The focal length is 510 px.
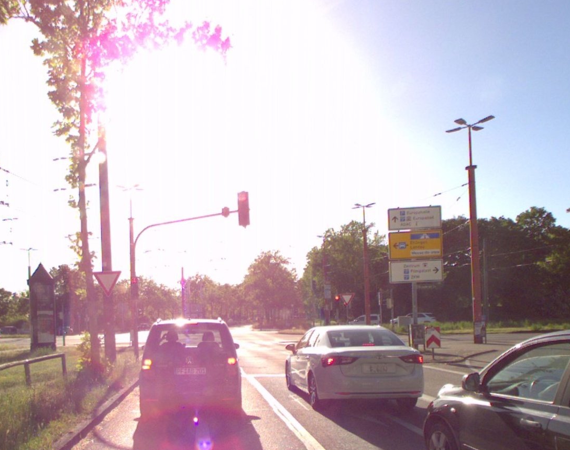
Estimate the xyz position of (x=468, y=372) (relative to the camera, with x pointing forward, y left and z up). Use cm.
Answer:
(440, -145, -121)

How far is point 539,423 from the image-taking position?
368 cm

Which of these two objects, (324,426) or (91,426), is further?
(324,426)

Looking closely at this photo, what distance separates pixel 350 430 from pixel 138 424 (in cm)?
315

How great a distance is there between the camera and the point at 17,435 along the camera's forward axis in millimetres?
5354

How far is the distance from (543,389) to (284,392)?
7.41m

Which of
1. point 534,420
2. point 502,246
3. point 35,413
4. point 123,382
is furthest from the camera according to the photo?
point 502,246

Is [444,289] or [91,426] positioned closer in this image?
[91,426]

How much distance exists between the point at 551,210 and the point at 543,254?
9930mm

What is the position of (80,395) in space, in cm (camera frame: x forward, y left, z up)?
(836, 370, -300)

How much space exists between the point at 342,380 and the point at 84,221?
7392 mm

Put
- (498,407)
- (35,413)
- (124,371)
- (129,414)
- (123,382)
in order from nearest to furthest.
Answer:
(498,407)
(35,413)
(129,414)
(123,382)
(124,371)

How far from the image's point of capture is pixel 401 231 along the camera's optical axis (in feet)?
78.7

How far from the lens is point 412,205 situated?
80.2 feet

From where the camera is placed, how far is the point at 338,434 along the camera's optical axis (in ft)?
22.1

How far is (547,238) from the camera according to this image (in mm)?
71461

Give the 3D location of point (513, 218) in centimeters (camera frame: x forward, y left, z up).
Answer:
(7595, -2910, 10)

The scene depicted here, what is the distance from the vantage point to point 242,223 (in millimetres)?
17321

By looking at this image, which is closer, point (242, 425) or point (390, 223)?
point (242, 425)

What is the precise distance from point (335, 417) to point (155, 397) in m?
2.87

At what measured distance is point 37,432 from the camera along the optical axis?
5.61 meters

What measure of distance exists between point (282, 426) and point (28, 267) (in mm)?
70101

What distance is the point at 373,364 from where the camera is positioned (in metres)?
8.45
